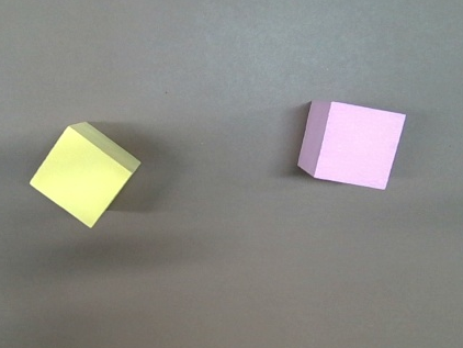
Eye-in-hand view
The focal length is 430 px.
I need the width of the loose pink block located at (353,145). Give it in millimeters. 79 mm
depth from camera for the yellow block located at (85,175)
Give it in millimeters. 344 mm
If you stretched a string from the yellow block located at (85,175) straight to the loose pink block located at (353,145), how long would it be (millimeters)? 214 mm
